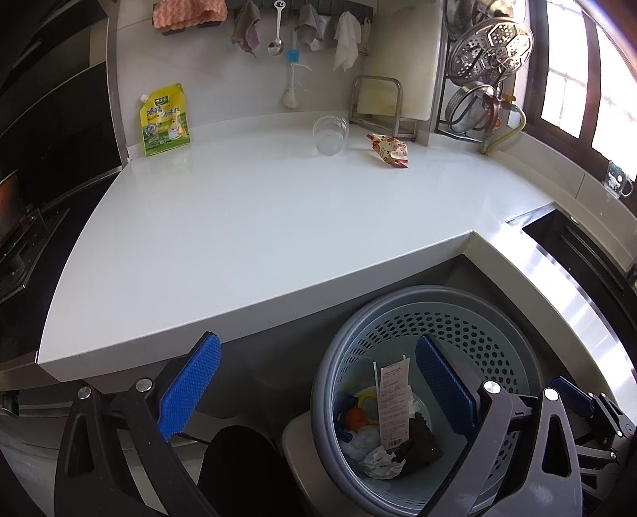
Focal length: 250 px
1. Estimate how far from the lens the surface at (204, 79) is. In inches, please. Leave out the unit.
17.0
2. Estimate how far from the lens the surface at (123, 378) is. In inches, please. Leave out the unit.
5.8
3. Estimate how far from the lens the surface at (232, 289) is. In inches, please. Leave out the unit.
6.7
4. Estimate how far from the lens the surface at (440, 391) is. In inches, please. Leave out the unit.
3.2
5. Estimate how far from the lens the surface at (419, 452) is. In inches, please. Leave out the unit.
11.2
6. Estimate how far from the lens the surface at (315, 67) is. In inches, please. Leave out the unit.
20.6
